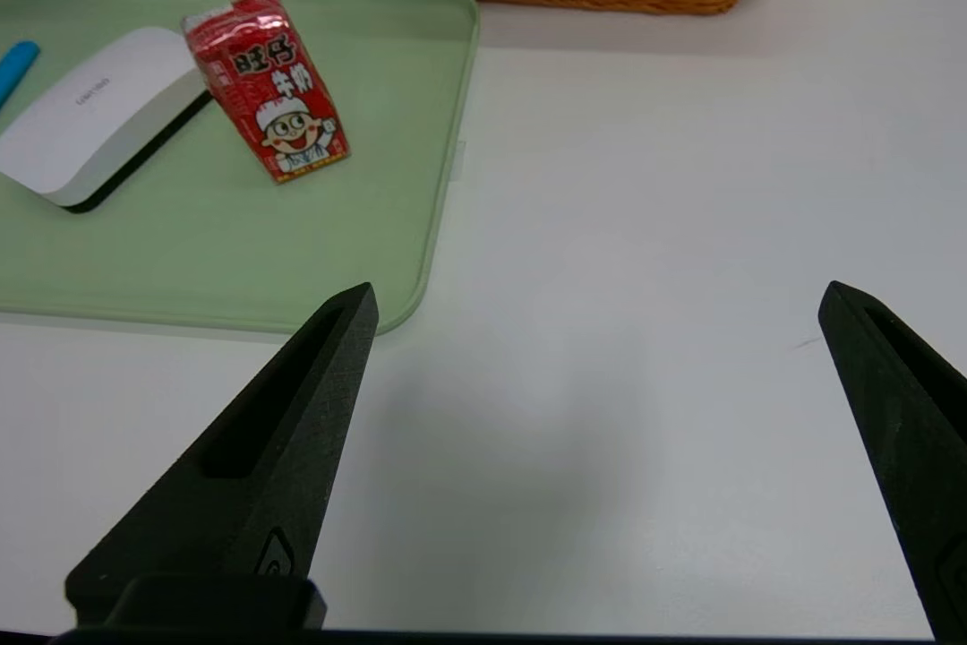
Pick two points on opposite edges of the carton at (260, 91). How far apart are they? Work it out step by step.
Real span ~ 5.0 cm
Opposite edges: (224, 110), (313, 64)
Apparent span = sqrt((313 - 224)**2 + (110 - 64)**2) = 100 px
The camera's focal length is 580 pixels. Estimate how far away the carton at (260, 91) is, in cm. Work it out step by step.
Distance = focal length * real span / apparent span = 580 * 5.0 / 100 = 29.0 cm
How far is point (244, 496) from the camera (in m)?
0.07
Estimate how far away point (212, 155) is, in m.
0.35
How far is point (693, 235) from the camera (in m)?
0.32
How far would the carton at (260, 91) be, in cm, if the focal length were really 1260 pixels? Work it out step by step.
Distance = focal length * real span / apparent span = 1260 * 5.0 / 100 = 63.0 cm
